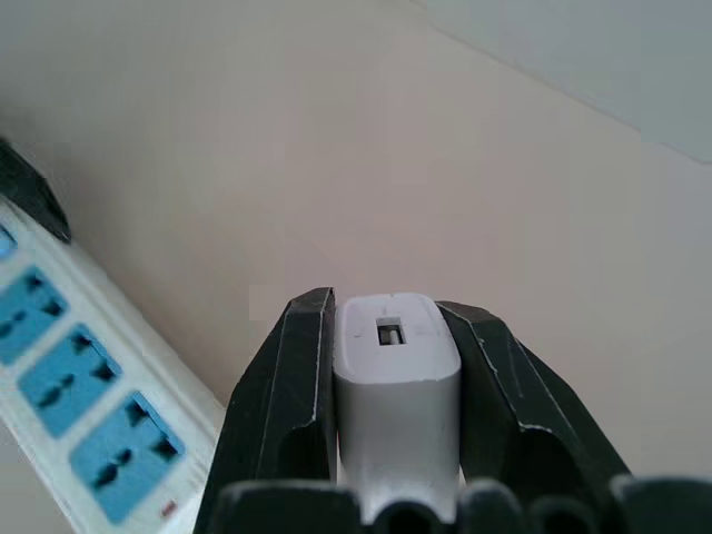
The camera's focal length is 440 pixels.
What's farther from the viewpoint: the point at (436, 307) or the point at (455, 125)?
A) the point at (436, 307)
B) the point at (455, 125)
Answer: B
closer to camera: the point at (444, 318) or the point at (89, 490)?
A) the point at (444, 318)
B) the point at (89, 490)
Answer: A
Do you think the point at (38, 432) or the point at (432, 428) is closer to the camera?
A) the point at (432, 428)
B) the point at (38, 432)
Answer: A
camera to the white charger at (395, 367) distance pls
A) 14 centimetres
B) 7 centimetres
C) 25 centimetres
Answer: B
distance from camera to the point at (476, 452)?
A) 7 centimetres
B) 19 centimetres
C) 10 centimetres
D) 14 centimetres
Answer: A
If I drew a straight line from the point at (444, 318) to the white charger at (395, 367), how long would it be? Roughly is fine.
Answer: 2 centimetres
